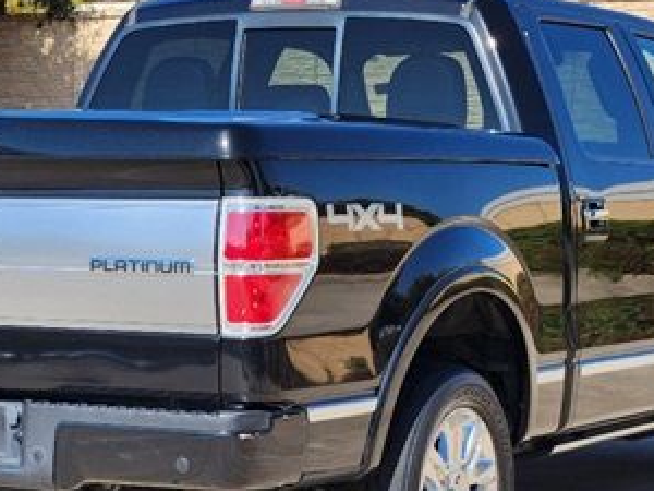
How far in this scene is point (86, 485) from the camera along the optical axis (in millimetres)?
5436

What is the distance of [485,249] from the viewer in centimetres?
607

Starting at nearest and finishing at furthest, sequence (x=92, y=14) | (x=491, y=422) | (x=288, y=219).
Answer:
(x=288, y=219), (x=491, y=422), (x=92, y=14)

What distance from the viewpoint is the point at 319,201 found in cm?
533

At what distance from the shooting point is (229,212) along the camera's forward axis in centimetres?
512

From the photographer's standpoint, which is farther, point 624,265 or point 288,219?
point 624,265

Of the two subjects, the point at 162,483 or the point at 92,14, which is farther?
the point at 92,14

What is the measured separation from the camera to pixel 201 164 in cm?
515

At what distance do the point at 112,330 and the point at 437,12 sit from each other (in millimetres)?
2101

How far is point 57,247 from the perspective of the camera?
17.6 ft

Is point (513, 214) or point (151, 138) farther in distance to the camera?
point (513, 214)

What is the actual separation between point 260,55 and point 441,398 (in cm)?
186

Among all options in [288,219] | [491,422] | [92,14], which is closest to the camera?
[288,219]

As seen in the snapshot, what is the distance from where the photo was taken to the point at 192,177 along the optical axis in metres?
5.18

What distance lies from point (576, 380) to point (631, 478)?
2492 millimetres

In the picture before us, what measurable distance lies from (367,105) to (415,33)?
306mm

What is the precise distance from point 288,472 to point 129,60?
2.74 meters

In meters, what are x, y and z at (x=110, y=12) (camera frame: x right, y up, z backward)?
(-3.83, 4.12, -34.32)

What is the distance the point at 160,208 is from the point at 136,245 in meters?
0.12

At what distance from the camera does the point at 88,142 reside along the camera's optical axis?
5.29 meters

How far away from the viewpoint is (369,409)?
218 inches

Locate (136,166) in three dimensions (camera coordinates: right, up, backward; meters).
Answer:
(-0.51, 0.21, -5.24)

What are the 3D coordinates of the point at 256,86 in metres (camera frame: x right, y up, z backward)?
(-0.26, 0.59, -7.19)
